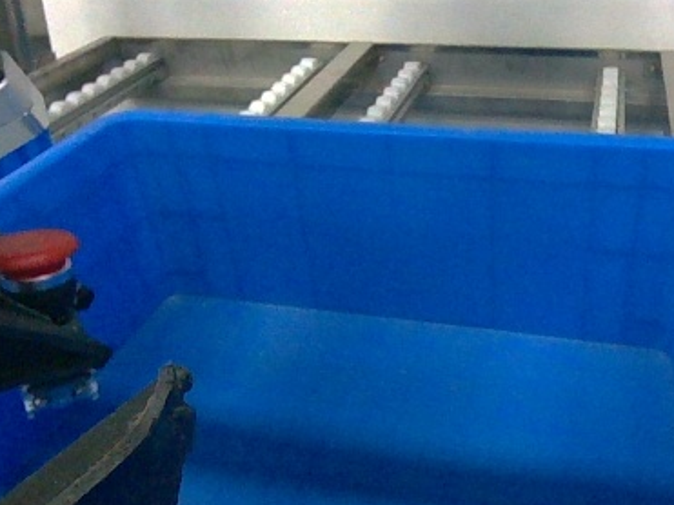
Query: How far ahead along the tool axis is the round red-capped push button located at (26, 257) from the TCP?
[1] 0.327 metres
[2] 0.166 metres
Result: [2] 0.166 metres
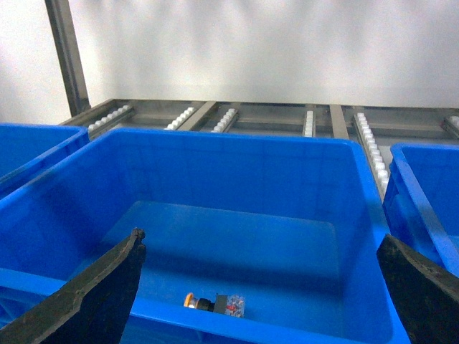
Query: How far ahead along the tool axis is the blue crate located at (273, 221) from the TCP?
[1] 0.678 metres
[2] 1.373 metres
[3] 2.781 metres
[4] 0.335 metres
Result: [4] 0.335 metres
